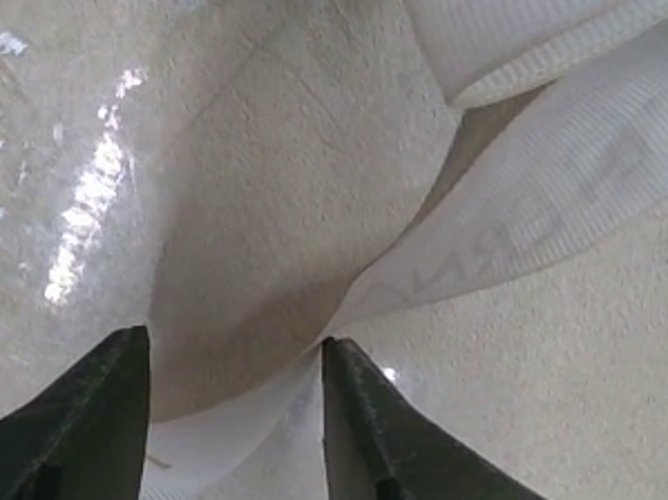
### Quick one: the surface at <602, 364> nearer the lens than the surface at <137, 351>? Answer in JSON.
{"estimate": false}

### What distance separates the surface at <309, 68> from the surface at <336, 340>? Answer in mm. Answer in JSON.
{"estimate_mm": 46}

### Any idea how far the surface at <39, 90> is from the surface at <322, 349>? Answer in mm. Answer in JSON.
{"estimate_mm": 66}

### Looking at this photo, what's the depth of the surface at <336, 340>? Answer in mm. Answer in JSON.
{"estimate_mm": 141}

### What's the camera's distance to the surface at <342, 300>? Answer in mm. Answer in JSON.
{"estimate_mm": 160}

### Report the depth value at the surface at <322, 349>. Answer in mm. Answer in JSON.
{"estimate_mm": 149}

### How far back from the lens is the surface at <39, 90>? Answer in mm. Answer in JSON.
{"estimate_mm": 146}

